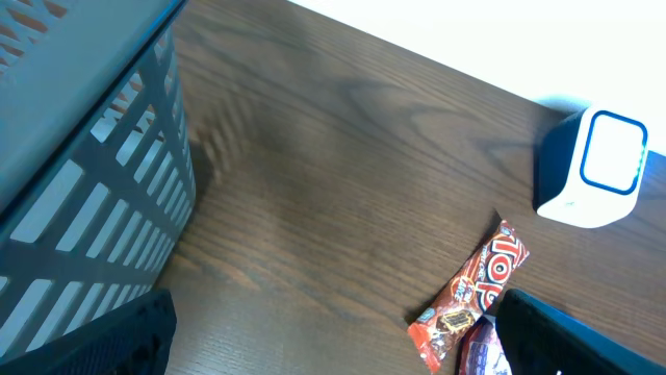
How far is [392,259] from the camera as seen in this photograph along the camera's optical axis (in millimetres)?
361

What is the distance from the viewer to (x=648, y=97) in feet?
1.355

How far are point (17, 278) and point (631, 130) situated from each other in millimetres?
515

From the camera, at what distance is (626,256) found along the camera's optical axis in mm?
434

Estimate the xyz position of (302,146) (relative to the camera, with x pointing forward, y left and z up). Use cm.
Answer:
(37.7, 3.6, 4.7)

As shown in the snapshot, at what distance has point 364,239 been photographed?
36.2 centimetres

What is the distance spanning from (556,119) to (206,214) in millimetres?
478

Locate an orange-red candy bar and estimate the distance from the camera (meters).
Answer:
(474,292), 0.345 meters

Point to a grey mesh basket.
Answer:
(95, 208)

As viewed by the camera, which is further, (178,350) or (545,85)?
(545,85)

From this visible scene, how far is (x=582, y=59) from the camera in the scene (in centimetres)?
39.4

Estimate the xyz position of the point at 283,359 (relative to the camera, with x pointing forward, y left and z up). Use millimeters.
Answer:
(310, 47, -158)

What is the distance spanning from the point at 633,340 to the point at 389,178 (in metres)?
0.351

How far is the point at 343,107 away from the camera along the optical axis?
0.404 metres

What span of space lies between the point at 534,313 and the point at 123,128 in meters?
0.160

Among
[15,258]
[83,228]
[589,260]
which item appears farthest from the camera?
[589,260]

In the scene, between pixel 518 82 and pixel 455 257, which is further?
pixel 518 82

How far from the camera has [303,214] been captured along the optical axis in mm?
354

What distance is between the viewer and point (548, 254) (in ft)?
1.337
